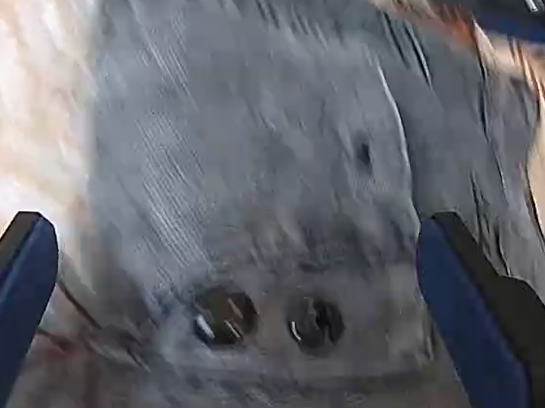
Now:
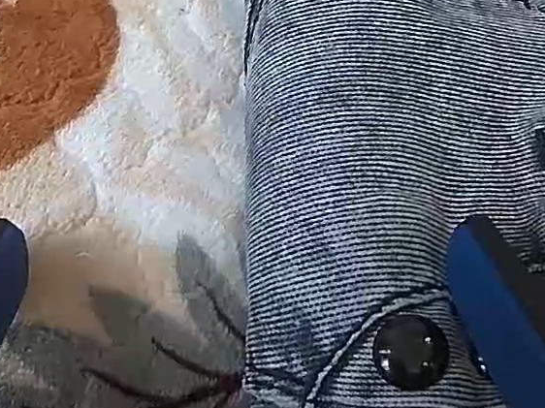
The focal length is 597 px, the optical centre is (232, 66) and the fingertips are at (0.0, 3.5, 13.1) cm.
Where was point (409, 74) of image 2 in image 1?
[235, 89]
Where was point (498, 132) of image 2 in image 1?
[321, 145]
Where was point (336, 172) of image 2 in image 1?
[168, 168]
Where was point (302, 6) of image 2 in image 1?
[145, 18]
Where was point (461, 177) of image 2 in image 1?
[283, 181]
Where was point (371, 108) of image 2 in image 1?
[203, 115]
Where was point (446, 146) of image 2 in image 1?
[264, 153]
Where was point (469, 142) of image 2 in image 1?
[285, 152]
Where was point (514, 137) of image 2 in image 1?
[338, 150]
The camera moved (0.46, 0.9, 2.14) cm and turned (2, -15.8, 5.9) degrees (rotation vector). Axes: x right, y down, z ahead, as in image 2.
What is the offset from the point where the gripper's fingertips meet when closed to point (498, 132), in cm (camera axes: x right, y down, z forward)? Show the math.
Same point in image 1: (321, 145)
Lens distortion: too large to triangulate
Depth by eye ≈ 12.8 cm
Right of the camera ≈ 6.2 cm
Down from the camera ≈ 1.5 cm
Offset = (right, down, depth) - fingertips = (6.2, 1.5, 12.8) - (0.0, 3.5, 13.1) = (6.2, -2.0, -0.3) cm
Between the fingers? no
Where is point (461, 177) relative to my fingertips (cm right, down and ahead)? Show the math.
Same point in image 1: (283, 181)
Lens distortion: too large to triangulate
Depth by eye ≈ 11.9 cm
Right of the camera ≈ 4.9 cm
Down from the camera ≈ 2.4 cm
Offset = (right, down, depth) - fingertips = (4.9, 2.4, 11.9) - (0.0, 3.5, 13.1) = (4.9, -1.1, -1.2) cm
Between the fingers? maybe
